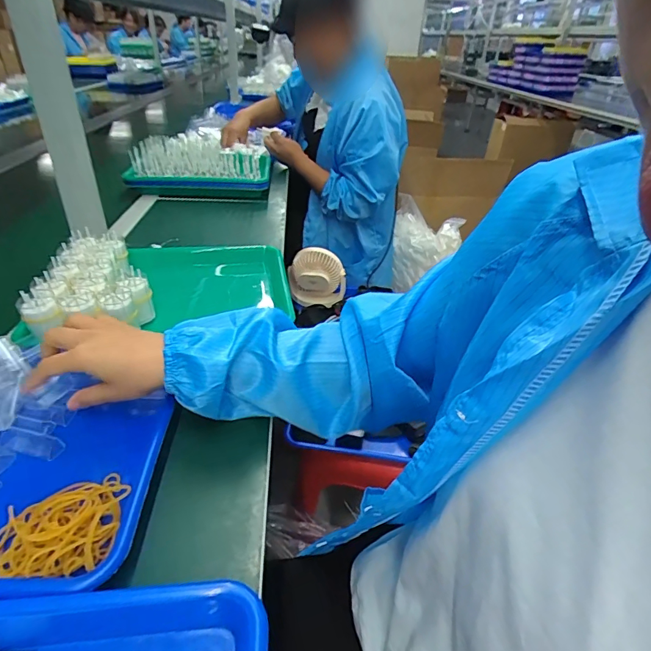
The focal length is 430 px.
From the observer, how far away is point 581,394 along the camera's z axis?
0.214 meters

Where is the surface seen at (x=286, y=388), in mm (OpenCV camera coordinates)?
(-37, 60, 405)

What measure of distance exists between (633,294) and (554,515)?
0.372 ft

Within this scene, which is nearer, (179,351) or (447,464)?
(447,464)

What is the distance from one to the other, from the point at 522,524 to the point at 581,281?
0.442 feet

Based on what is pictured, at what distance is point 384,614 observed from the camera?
1.258 feet

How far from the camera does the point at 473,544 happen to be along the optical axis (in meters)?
0.266

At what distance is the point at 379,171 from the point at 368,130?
108mm

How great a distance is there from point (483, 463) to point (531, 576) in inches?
2.40

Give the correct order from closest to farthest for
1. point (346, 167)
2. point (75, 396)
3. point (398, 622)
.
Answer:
point (398, 622) → point (75, 396) → point (346, 167)

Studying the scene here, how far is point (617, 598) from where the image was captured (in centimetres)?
18.0

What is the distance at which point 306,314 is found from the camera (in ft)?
3.888

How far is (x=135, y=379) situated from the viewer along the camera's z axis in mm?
386

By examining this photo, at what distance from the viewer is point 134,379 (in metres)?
0.386

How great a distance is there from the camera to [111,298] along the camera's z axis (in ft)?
1.644

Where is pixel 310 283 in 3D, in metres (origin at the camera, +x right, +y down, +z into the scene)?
(-0.041, -0.119, 1.191)

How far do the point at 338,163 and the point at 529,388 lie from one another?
106.5 centimetres

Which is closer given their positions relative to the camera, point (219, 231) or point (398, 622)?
point (398, 622)

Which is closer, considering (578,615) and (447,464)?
(578,615)

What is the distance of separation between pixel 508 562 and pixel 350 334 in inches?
9.19

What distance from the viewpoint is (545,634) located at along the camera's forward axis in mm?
206

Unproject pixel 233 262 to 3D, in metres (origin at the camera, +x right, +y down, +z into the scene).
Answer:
(-0.158, -0.108, 0.727)

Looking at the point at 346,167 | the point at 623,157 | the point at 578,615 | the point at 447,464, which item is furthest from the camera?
the point at 346,167
